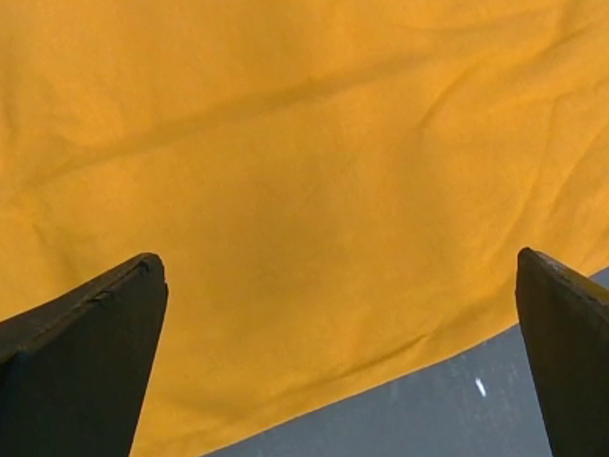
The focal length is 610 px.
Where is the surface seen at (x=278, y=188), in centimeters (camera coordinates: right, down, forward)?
(-0.9, -1.5, 22.3)

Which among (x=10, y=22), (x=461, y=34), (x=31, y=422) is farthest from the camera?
(x=461, y=34)

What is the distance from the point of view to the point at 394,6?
226 millimetres

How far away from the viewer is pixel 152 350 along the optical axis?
0.475 ft

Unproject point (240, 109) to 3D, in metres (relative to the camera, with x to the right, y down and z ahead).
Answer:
(-0.023, -0.044, 0.220)

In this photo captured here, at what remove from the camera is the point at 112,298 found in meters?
0.120

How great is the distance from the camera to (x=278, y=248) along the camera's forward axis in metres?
0.224

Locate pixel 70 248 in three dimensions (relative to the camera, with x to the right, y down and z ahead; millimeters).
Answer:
(-81, 7, 215)

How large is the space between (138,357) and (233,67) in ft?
0.398

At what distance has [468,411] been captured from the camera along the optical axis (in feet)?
0.775

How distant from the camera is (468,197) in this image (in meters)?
0.232

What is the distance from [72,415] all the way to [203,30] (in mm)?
153

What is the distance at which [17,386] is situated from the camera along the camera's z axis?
0.284 ft

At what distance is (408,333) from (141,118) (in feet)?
0.415

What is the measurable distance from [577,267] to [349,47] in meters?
0.126

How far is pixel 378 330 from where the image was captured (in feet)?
0.753

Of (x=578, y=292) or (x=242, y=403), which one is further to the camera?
(x=242, y=403)

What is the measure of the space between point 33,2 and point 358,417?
0.190 m

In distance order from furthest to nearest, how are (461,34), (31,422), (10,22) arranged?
1. (461,34)
2. (10,22)
3. (31,422)

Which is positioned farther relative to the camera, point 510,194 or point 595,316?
point 510,194

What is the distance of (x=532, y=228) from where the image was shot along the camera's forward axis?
0.773 feet

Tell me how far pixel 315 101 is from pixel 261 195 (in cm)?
4.1

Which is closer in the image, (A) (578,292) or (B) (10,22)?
(A) (578,292)
